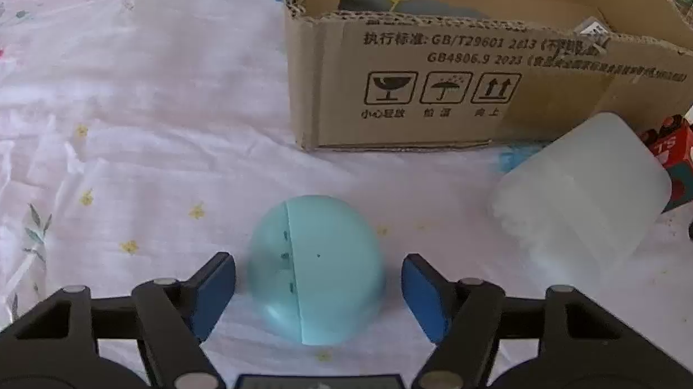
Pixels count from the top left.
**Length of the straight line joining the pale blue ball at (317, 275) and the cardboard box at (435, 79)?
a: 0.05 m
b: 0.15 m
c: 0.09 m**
c: 0.09 m

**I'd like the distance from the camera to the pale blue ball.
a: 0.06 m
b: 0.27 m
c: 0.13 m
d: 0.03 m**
c: 0.13 m

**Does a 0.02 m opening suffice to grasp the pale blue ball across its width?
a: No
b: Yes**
a: No

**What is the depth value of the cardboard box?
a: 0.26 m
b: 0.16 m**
b: 0.16 m

